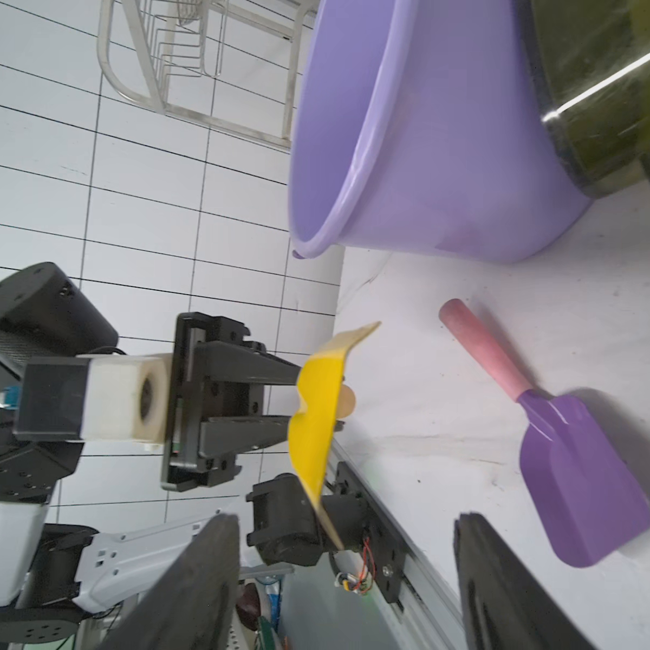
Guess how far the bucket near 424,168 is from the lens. 0.189 m.
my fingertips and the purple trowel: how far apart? 0.195 m.
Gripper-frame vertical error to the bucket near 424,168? Up by 0.072 m.
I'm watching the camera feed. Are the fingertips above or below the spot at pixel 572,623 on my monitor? Above.
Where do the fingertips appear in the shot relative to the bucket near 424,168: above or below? Below.
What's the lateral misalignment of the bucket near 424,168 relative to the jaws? Right by 0.038 m.
